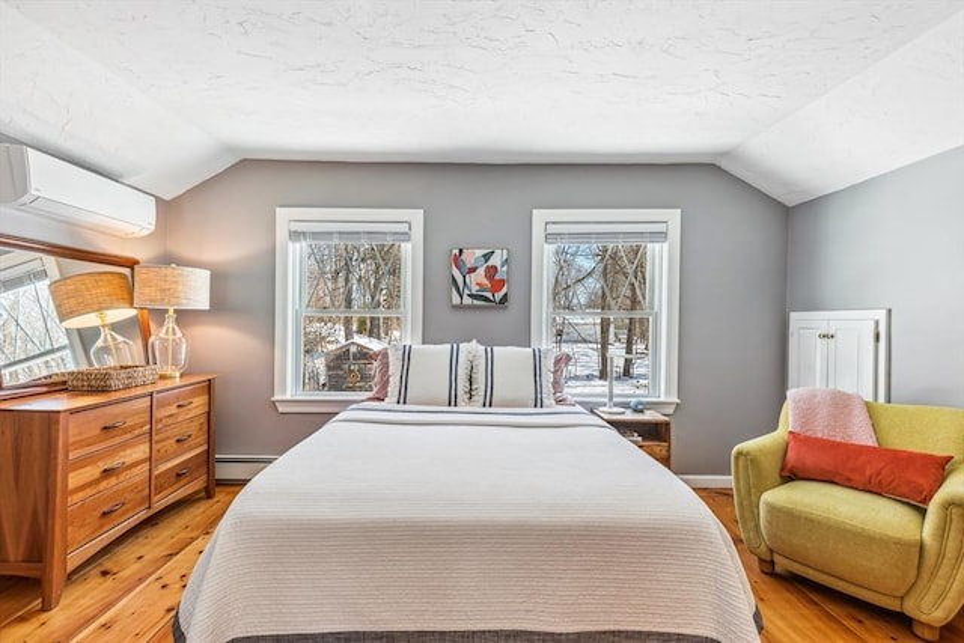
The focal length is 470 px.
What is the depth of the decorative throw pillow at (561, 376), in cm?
290.6
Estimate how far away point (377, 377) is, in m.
2.912
